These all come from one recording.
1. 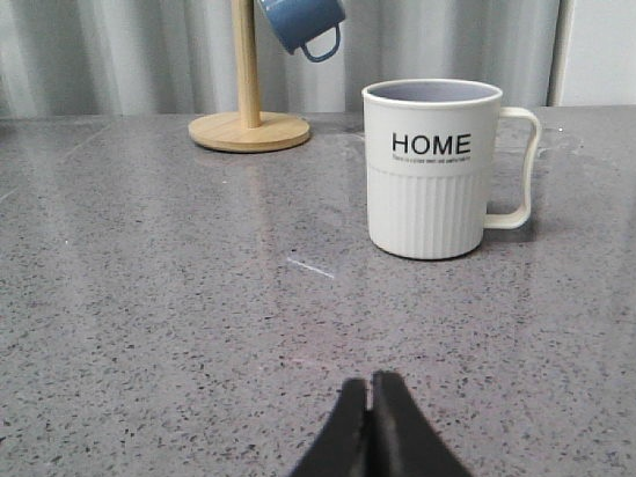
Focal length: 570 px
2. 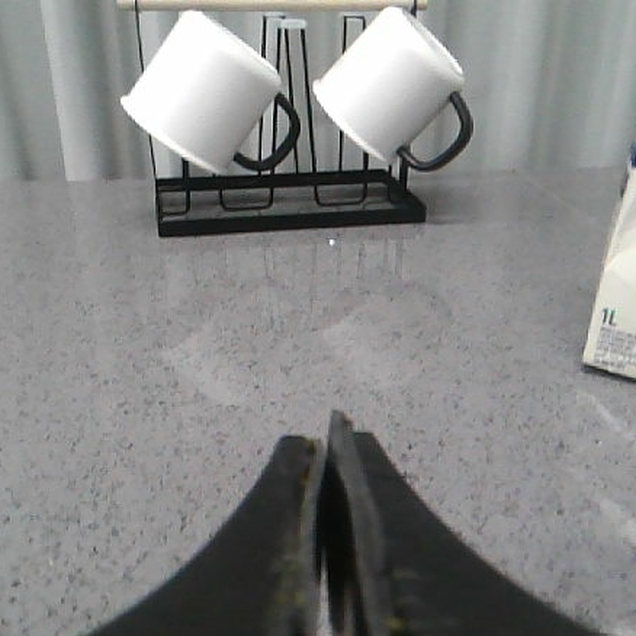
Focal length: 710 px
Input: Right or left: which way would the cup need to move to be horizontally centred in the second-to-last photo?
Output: left
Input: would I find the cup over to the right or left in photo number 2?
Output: left
